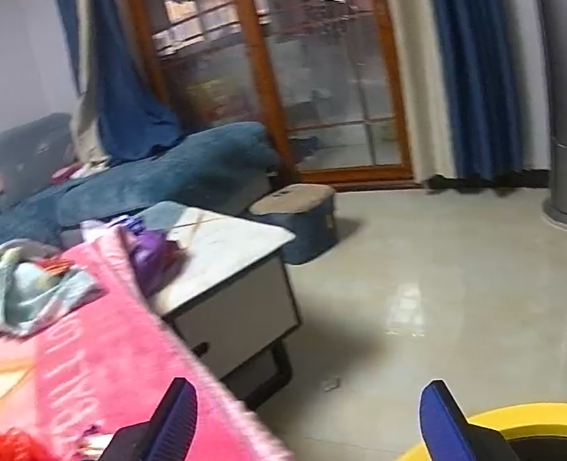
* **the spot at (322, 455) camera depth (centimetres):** 87.0
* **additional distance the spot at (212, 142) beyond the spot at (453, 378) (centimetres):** 114.6
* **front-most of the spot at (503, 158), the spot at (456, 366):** spot at (456, 366)
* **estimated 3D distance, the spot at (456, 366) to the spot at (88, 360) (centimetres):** 91.8
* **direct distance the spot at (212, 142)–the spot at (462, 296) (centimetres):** 141.2
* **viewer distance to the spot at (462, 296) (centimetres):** 128.1
